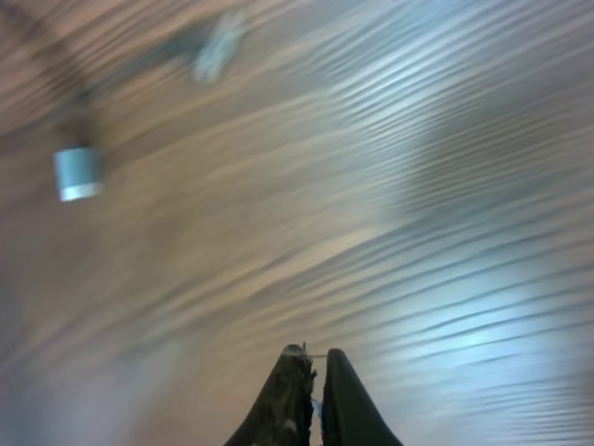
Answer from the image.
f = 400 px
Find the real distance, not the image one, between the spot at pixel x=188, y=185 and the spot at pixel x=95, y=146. I get 66 mm.
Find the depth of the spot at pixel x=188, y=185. I'd estimate 234 mm.
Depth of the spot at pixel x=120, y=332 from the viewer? Its depth is about 297 mm.
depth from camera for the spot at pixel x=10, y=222 The depth is 299 mm.
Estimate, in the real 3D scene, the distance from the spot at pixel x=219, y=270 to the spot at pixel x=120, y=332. Approximately 107 mm.
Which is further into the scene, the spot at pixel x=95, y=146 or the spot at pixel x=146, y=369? The spot at pixel x=146, y=369 sits farther back.
